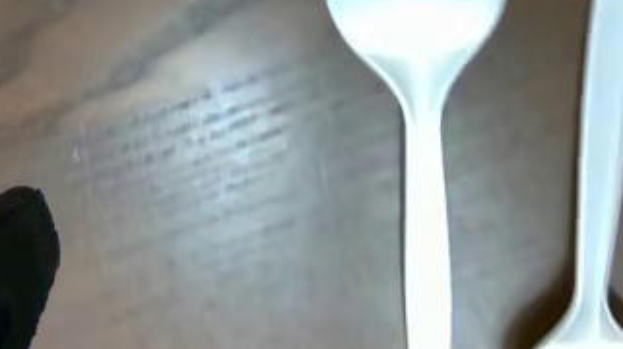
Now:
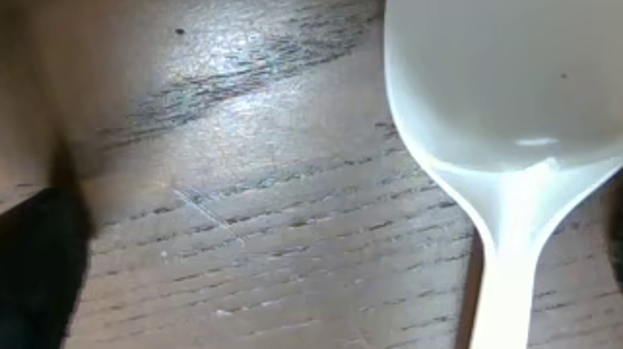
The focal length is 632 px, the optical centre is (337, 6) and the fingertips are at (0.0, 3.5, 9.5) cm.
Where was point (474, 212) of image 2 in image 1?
[392, 81]
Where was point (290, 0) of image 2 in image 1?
out of view
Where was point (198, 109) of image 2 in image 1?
[207, 25]
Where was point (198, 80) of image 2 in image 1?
[205, 4]
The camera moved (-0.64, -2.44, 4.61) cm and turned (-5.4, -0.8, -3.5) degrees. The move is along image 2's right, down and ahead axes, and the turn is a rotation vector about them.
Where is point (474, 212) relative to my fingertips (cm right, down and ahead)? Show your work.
In image 1: (392, 81)
Lens distortion: small
Corrected for the turn = (392, 81) rotated by (5.4, 0.8, 3.5) degrees = (398, 25)
Shift in y = 25 - 212 = -187 px
Pixels from centre = 25 - 6 = 19 px
Depth = (focal length × move down - pixels from centre × move ahead) / shift = (632 × (-2.44) - 19 × 4.61) / (-187) = (-1542.08 - 87.59) / (-187) = -1629.67 / (-187) = 8.7 cm
Right of the camera = (x - centre x) × depth / focal length = (474 - 337) × 8.7 / 632 = 1.9 cm
Down from the camera = (y - centre y) × depth / focal length = (212 - 6) × 8.7 / 632 = 2.8 cm
Offset = (right, down, depth) - fingertips = (1.9, 2.8, 8.7) - (0.0, 3.5, 9.5) = (1.9, -0.7, -0.8) cm
If I closed now, would that point be between the fingertips? yes
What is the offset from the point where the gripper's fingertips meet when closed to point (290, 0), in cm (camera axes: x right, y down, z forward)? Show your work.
In image 1: out of view, so can't triangulate
Estimated depth ≈ 7.8 cm
Right of the camera = (x - centre x) × depth / focal length = (290 - 337) × 7.8 / 632 = -0.6 cm
Down from the camera = (y - centre y) × depth / focal length = (0 - 6) × 7.8 / 632 = -0.1 cm
Offset = (right, down, depth) - fingertips = (-0.6, -0.1, 7.8) - (0.0, 3.5, 9.5) = (-0.6, -3.6, -1.7) cm
If I closed now, would that point be between the fingertips? no
